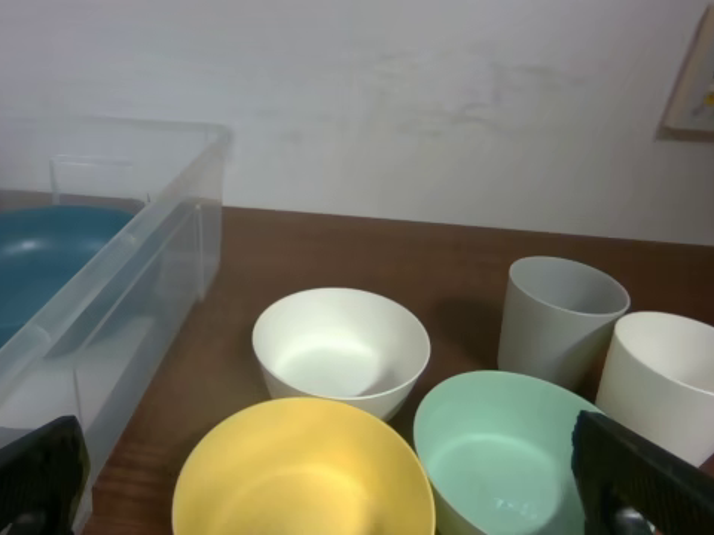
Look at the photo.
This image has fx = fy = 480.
estimated depth of the surface at (454, 60)	53cm
3D distance between the surface at (353, 458) and the surface at (454, 60)	44cm
the surface at (500, 232) range from camera	62cm
camera range to the surface at (365, 232)	59cm
est. distance the surface at (365, 232) to the surface at (240, 86)	22cm
Euclidean distance the surface at (500, 232) to the surface at (701, 341)	32cm
the surface at (701, 341)-to-surface at (240, 86) depth gap	24cm
